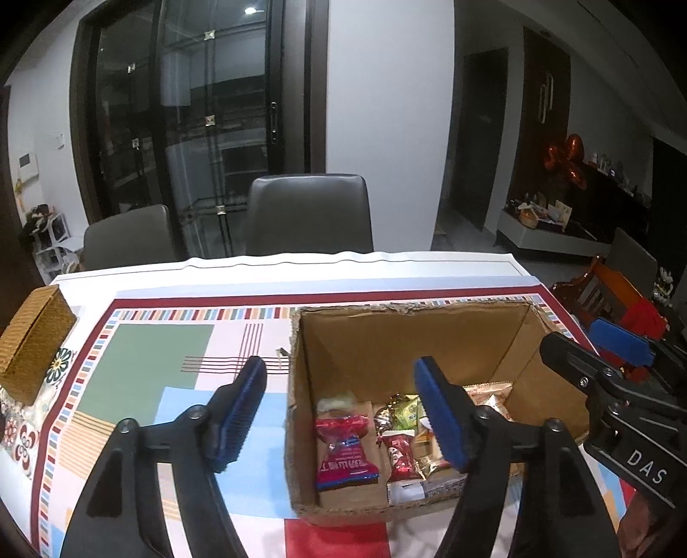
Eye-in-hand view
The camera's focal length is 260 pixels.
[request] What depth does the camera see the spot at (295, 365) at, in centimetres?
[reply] 16.2 cm
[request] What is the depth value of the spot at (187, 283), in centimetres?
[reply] 48.1 cm
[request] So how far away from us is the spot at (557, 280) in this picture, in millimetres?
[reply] 1774 mm
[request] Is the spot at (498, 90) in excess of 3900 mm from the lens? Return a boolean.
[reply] false
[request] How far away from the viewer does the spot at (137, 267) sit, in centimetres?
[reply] 53.2 cm
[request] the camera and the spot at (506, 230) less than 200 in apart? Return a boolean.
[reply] true
